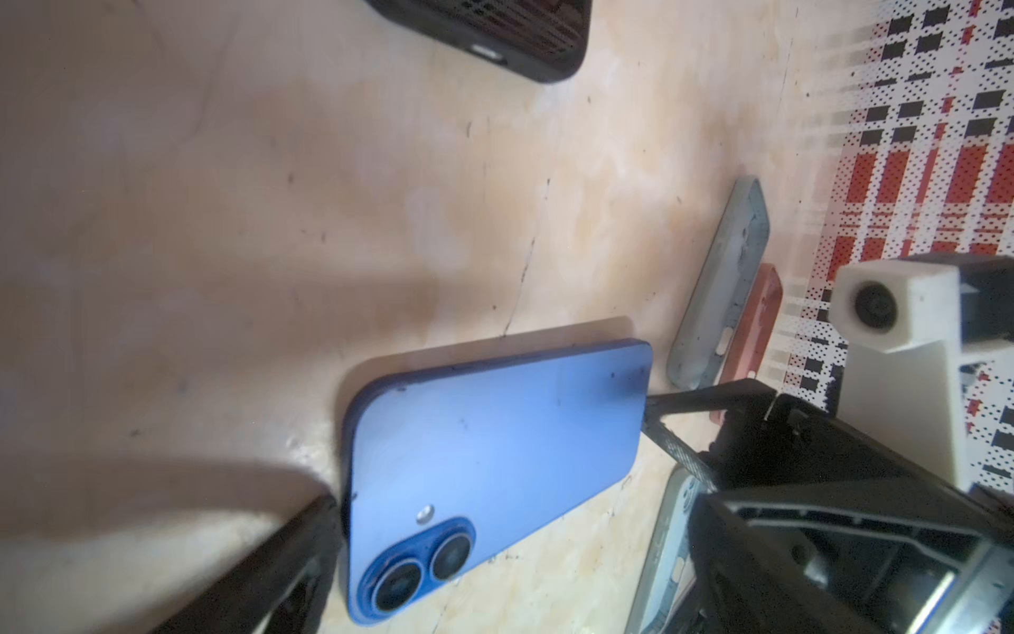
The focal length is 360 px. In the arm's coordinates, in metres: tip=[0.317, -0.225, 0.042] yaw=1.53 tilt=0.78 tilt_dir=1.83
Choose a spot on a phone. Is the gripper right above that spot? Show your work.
Phone: pixel (477, 447)
Where the gripper would land: (452, 469)
Error right in the picture ≈ 0.010 m
Error up in the picture ≈ 0.003 m
Picture right, in the arm's axes = (cos(yaw), sin(yaw)) = (cos(1.53), sin(1.53)) = (0.041, 0.999)
Picture up, in the arm's axes = (-sin(yaw), cos(yaw)) = (-0.999, 0.041)
Move = error right × picture right + error up × picture up = 0.010 × (0.041, 0.999) + 0.003 × (-0.999, 0.041) = (-0.003, 0.010) m
New position = tip + move = (0.317, -0.225) + (-0.003, 0.010) = (0.314, -0.215) m
Length of the move = √((-0.003)² + 0.010²) = 0.010 m
Lined up (within 0.02 m)? 0.010 < 0.02, so yes
